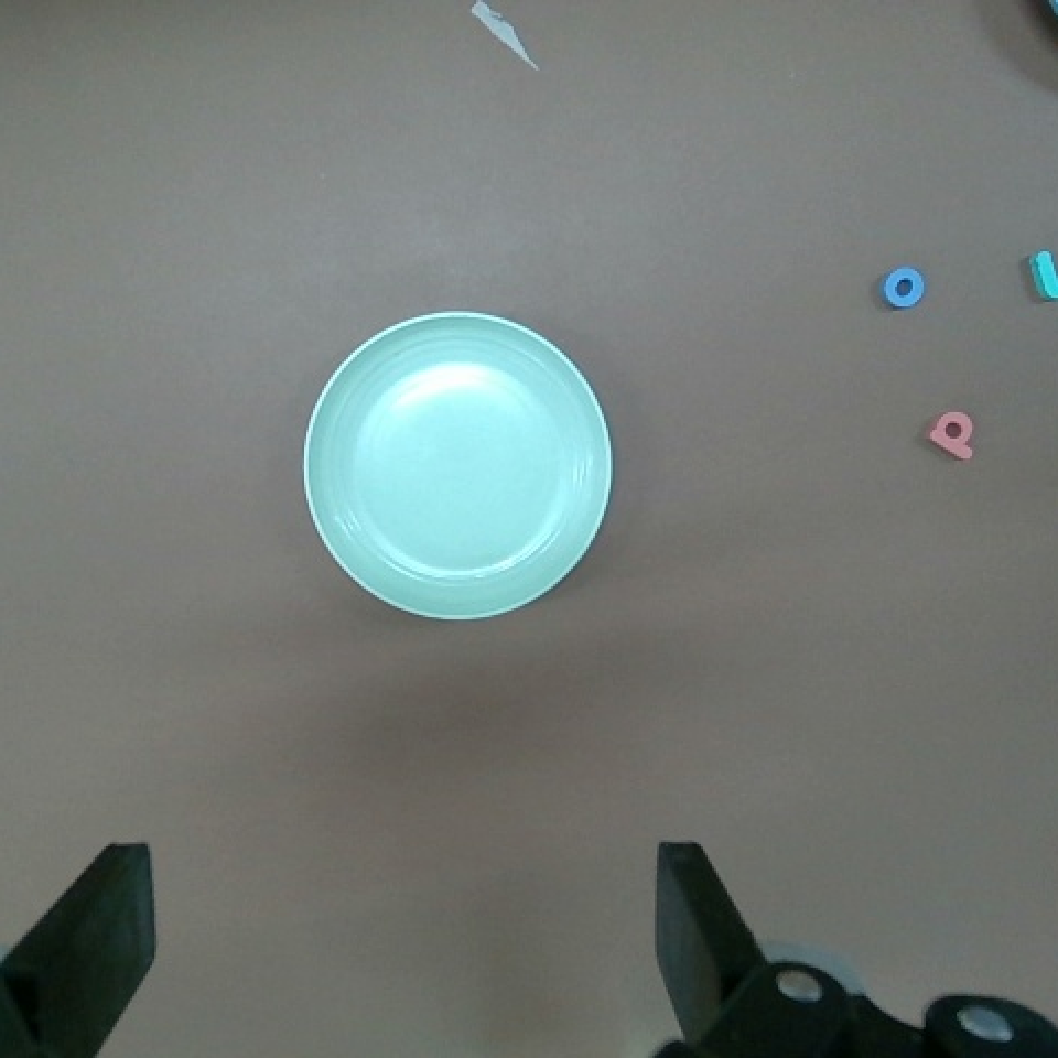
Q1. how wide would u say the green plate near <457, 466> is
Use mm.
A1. 198

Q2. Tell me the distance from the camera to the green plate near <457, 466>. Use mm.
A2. 570

